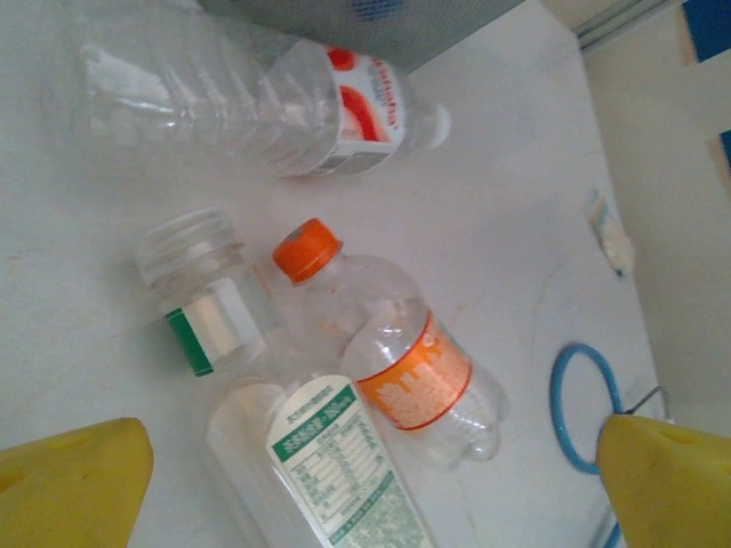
Query: which is deeper point (x=238, y=276) or point (x=472, y=304)
Result: My answer is point (x=472, y=304).
Query: Find which of point (x=549, y=337) and point (x=626, y=244) lies farther from the camera.
Result: Point (x=626, y=244) is further.
Query: Please report the distance between the lens and the red-label bottle at pixel (x=343, y=109). Measure in millimetres. If it isn't there, say "absent".
Result: 214 mm.
Query: Range to the green-label bottle at pixel (x=332, y=456) (millimetres)? If it isn't there, say "absent".
Result: Looks like 166 mm.
Query: Give a pixel on the orange-cap bottle, and its distance along the optical axis in millimetres. If it isn't there, say "absent".
Result: (x=400, y=353), 214 mm
